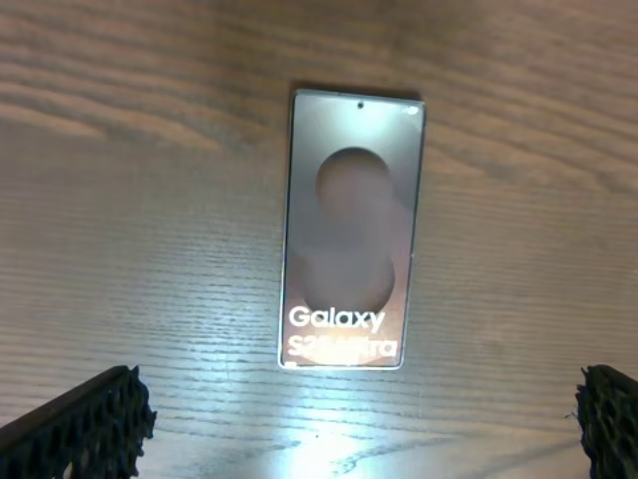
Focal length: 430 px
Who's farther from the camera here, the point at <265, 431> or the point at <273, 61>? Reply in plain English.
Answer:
Between the point at <265, 431> and the point at <273, 61>, the object deeper in the scene is the point at <265, 431>.
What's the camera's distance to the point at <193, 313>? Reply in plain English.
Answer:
Measured from the camera, the point at <193, 313> is 10.3 inches away.
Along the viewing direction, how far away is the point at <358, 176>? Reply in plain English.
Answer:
The scene depth at the point at <358, 176> is 9.8 inches.
